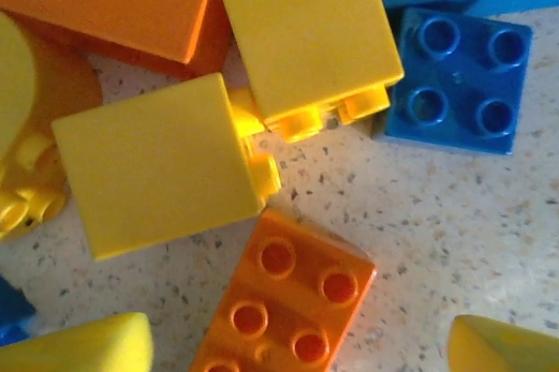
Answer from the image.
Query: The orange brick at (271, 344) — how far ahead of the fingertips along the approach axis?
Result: 0.6 centimeters
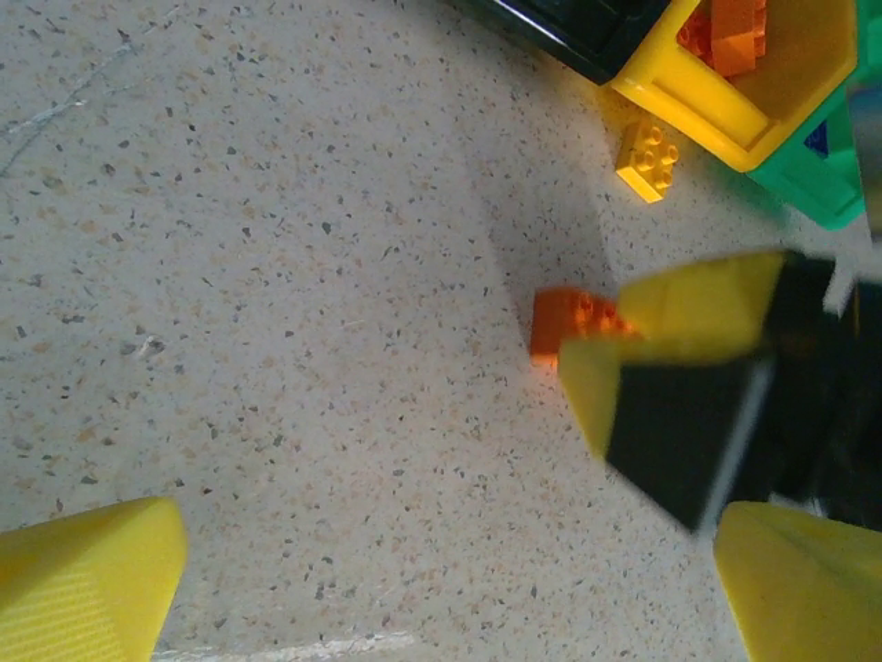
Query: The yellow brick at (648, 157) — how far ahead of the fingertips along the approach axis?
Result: 21.9 centimeters
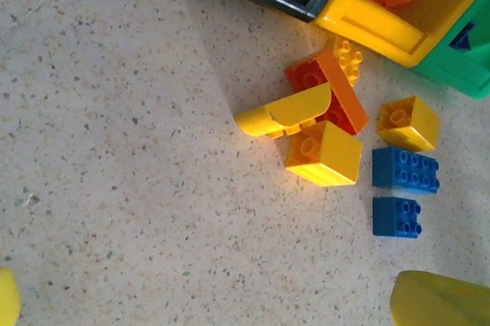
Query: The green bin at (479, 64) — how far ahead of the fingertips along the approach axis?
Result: 28.7 centimeters
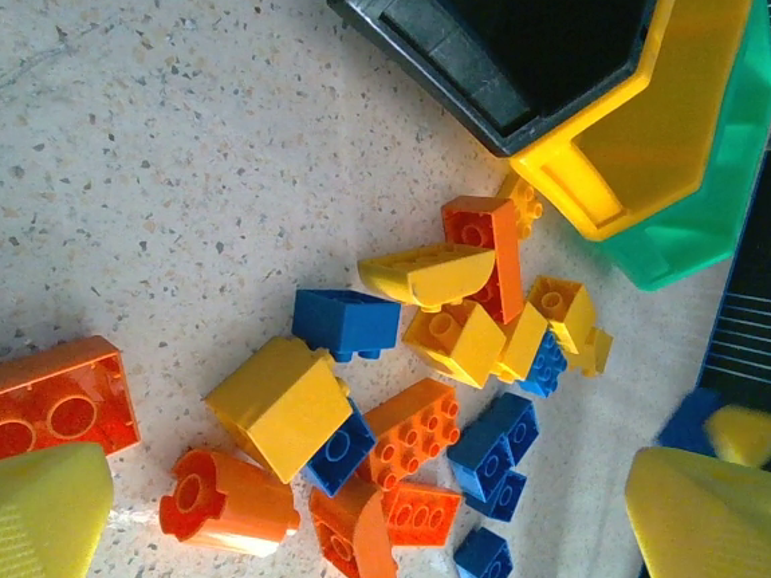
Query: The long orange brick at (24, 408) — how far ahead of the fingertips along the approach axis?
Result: 4.0 centimeters
